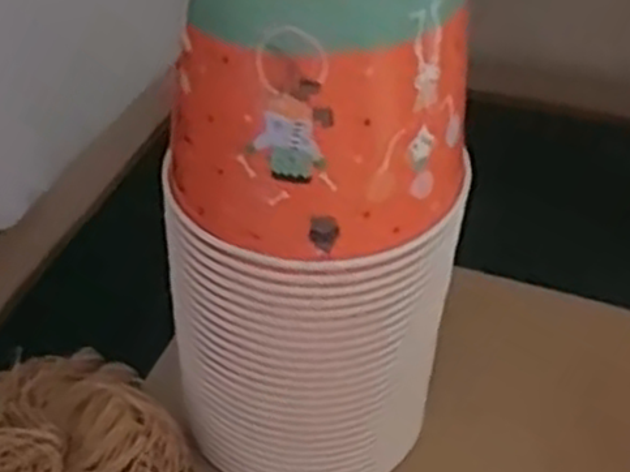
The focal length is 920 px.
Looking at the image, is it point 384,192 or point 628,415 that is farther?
point 628,415

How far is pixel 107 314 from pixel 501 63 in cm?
58.9

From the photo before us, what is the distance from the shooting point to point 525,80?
876 mm

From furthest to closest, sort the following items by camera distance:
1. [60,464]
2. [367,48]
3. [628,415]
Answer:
[628,415], [60,464], [367,48]

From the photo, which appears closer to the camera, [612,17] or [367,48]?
[367,48]

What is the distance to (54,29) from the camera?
1375 mm

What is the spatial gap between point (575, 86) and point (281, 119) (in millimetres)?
518

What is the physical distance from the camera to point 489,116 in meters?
0.818

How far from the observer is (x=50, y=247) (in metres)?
0.756

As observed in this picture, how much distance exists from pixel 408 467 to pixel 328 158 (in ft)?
1.304

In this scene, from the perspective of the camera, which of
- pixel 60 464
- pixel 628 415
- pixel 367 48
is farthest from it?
pixel 628 415

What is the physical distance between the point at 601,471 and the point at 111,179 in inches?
19.60

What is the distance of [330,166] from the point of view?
43.0 cm

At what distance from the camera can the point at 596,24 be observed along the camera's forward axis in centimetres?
85.2

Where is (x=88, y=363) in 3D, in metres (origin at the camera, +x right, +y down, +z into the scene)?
(-0.155, 0.086, 0.613)

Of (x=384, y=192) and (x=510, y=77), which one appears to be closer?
(x=384, y=192)

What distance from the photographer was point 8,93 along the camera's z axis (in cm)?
136.5

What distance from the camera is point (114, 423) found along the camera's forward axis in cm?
53.7

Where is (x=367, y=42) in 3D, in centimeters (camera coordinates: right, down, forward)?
(2.0, -7.9, 40.4)

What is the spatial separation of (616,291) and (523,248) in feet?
0.281

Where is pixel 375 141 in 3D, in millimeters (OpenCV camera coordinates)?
(25, -41, 429)

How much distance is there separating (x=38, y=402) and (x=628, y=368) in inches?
20.08

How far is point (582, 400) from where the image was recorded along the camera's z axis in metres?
0.832
